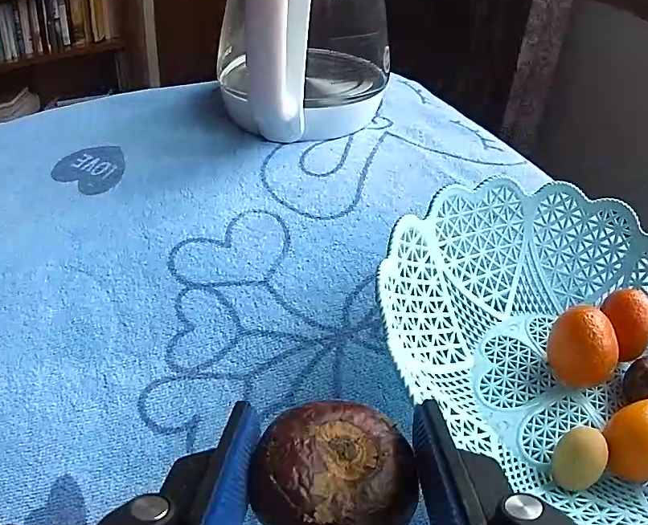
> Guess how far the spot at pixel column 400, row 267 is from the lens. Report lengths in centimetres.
22.1 centimetres
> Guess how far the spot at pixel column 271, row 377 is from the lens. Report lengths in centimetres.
22.1 centimetres
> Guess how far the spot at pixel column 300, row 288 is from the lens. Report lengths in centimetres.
26.6 centimetres
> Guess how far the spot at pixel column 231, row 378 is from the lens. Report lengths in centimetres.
22.0 centimetres
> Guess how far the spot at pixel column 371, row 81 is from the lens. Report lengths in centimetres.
39.3 centimetres
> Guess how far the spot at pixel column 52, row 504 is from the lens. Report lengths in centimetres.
16.4 centimetres
